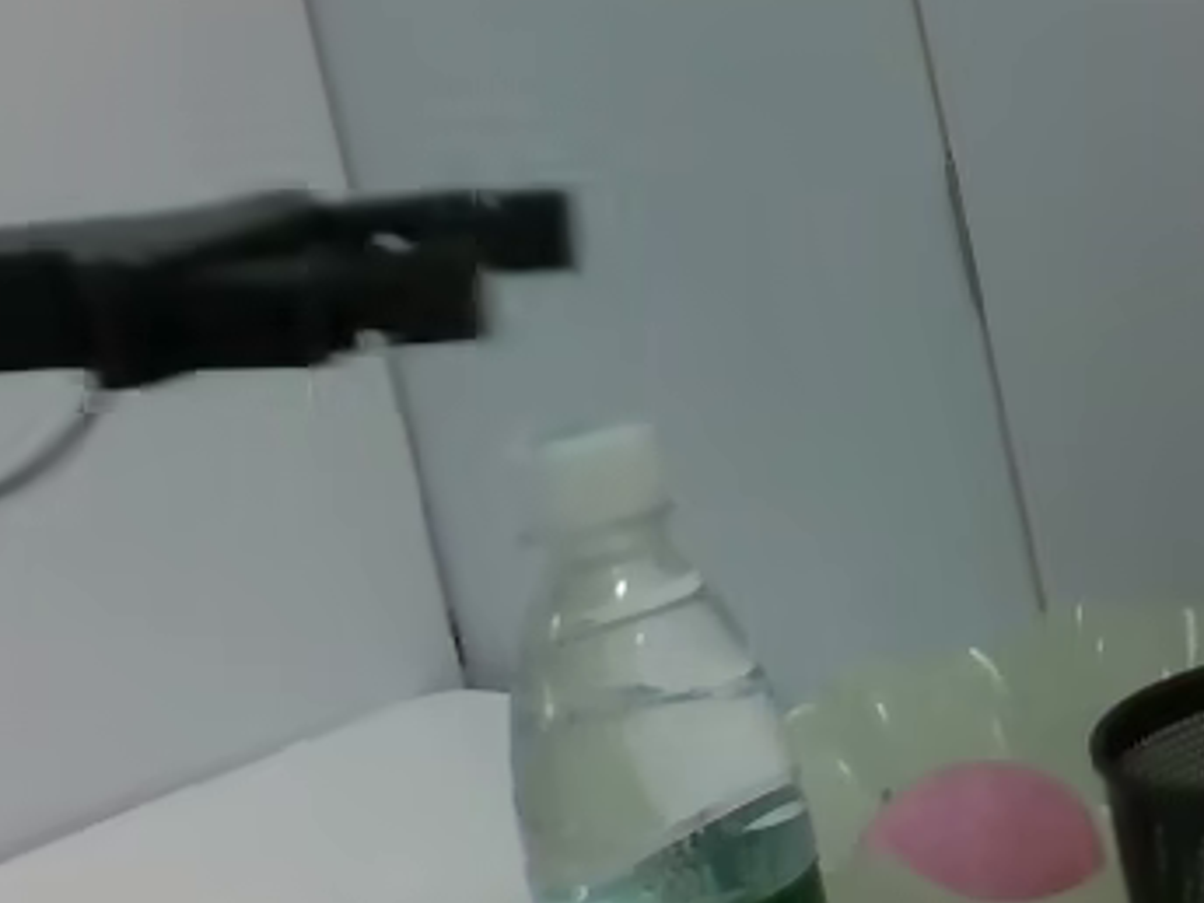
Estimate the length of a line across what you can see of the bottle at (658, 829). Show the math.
Real size ≈ 5.7 cm
Edge pixels: (526, 859), (803, 798)
Apparent size = √((803 − 526)² + (859 − 798)²) = 284 px
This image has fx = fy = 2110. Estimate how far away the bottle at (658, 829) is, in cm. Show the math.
Distance = focal length × real size / apparent size = 2110 × 5.7 / 284 = 42.3 cm
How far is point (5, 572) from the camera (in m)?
0.905
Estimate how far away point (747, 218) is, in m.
0.779
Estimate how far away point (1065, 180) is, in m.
0.655
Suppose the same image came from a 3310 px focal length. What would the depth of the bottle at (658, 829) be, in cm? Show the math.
Distance = focal length × real size / apparent size = 3310 × 5.7 / 284 = 66.4 cm
